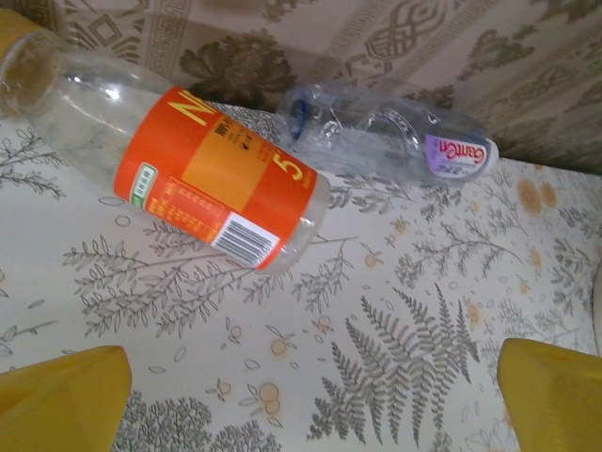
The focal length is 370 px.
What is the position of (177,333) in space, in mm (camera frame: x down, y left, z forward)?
(54, 64, 183)

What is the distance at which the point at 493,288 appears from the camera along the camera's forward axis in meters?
0.31

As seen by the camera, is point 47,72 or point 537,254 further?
point 537,254

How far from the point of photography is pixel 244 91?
230 mm

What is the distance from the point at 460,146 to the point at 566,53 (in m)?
0.09

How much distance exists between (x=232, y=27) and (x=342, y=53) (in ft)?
0.21

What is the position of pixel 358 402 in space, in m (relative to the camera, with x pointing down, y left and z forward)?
(0.108, -0.033, 0.223)

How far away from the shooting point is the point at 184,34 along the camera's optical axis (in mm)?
180

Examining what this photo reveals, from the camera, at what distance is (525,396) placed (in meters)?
0.08

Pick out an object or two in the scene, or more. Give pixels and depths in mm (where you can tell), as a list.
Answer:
- clear bottle (395, 141)
- orange-label bottle (217, 184): 151 mm

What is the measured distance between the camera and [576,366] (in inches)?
2.87

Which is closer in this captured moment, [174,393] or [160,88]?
[160,88]

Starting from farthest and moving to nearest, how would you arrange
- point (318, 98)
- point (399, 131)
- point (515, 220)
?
point (515, 220) → point (399, 131) → point (318, 98)

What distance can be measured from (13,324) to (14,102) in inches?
3.63

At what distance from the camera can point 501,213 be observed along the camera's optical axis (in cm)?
34.9

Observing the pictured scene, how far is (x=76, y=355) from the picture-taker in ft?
0.28

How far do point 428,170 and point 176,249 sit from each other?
17.1cm

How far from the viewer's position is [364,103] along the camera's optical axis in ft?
0.73
